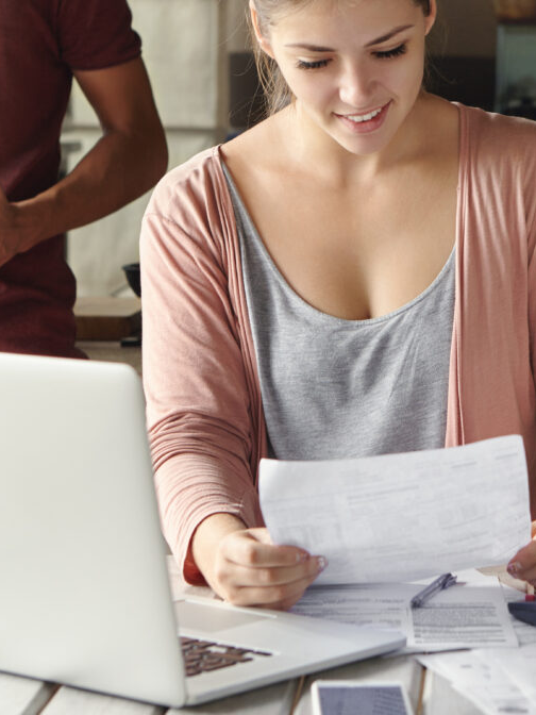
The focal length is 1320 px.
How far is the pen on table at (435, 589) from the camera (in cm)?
113.8
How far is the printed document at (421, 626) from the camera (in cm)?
108.3
